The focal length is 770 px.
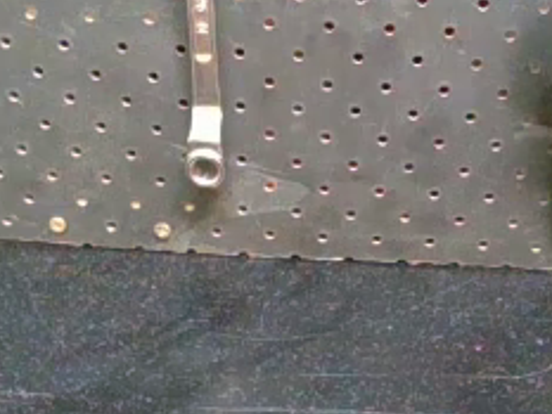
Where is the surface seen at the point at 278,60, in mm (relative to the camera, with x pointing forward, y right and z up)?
(334, 2, 64)

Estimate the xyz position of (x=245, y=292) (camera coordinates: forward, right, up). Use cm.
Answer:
(35.9, -1.3, -3.9)

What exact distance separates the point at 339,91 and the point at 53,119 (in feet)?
0.44

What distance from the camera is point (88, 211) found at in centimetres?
38.3

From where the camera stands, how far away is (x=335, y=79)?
33.6 cm

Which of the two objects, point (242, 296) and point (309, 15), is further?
point (242, 296)

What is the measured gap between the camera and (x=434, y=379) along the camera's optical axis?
0.31m

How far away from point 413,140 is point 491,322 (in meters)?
0.09

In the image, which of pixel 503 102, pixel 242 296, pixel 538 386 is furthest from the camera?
pixel 242 296

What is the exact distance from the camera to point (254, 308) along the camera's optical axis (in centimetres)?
34.9

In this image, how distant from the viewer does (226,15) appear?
32.8cm

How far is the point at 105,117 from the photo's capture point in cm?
35.8

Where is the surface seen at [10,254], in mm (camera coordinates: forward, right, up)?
(389, -128, -23)

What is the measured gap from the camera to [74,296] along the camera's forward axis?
1.186ft

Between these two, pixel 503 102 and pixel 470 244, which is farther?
pixel 470 244

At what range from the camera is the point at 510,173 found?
1.139ft

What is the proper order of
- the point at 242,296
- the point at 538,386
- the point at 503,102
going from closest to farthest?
1. the point at 538,386
2. the point at 503,102
3. the point at 242,296

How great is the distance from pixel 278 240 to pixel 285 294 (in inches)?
1.23

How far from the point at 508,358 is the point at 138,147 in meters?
0.19

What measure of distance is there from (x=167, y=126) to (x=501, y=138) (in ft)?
0.50

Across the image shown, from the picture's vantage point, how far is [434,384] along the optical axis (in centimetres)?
30.9

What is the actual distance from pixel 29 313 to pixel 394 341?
0.16 meters
